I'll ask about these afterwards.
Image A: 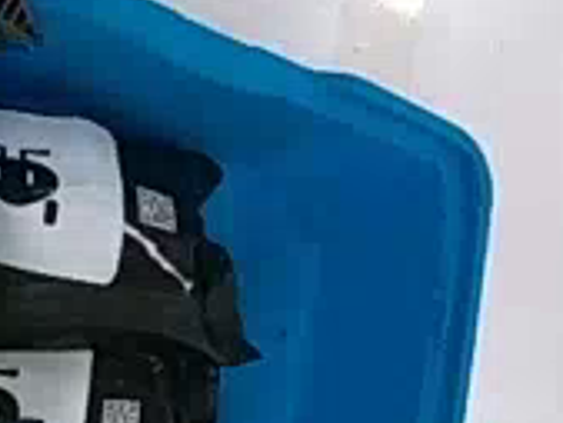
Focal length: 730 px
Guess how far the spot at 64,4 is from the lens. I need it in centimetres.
20.0
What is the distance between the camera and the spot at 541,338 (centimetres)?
40.0
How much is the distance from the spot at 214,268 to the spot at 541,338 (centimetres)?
23.3
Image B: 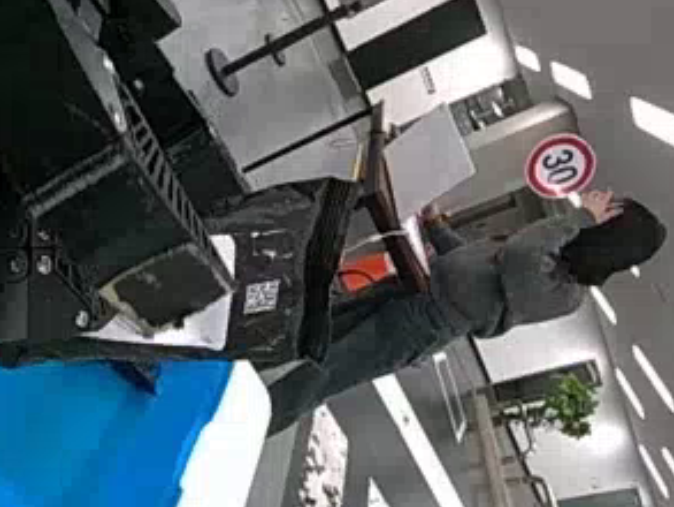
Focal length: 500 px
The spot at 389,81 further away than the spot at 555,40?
yep
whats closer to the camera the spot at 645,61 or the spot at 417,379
spot at 645,61
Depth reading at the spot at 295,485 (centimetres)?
230.3
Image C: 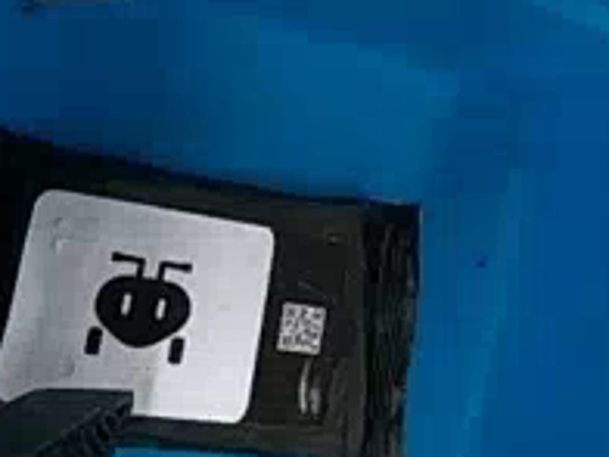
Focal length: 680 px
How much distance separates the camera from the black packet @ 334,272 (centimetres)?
21.0
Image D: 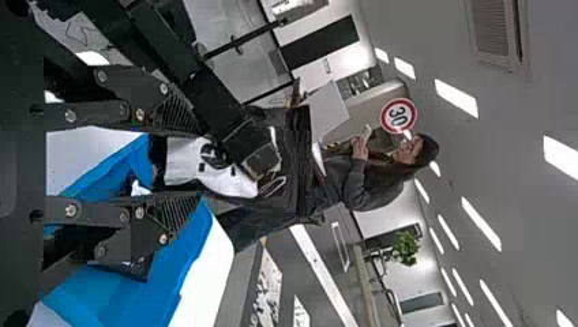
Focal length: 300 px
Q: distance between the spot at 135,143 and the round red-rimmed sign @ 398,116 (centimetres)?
359.2
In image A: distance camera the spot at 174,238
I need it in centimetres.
23.3
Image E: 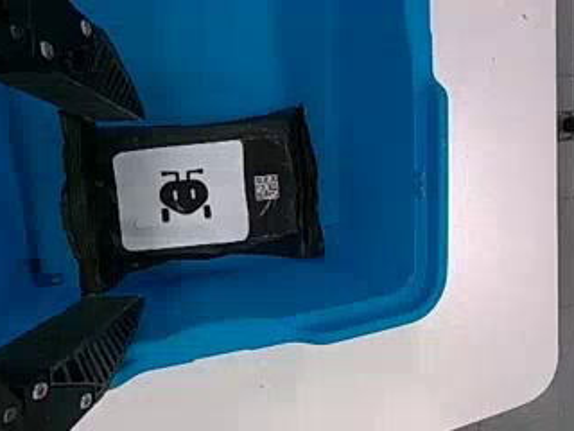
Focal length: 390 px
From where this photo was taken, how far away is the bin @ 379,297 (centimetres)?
20.1
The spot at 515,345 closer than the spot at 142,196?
nope
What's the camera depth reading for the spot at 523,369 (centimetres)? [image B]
773.8
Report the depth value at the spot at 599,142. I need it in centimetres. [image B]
545.2
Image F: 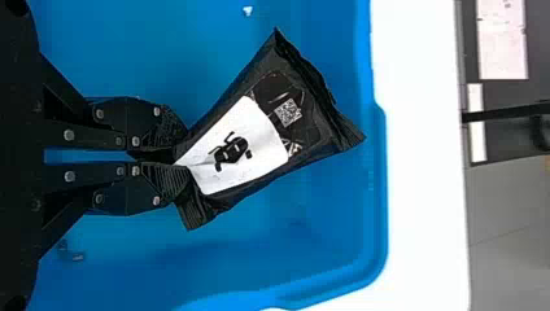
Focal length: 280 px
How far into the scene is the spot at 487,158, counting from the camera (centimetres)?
150.3
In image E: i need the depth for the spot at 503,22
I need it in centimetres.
29.6
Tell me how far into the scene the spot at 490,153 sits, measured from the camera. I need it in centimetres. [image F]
151.5
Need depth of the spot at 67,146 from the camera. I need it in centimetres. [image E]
17.9
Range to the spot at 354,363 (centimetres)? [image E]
27.6
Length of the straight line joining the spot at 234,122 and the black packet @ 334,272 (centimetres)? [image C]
5.9
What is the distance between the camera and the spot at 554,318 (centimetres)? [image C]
22.7
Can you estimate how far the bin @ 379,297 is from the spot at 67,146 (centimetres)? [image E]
16.9
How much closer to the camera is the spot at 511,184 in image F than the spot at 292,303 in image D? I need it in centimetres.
144.5
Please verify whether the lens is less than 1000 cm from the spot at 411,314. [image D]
yep
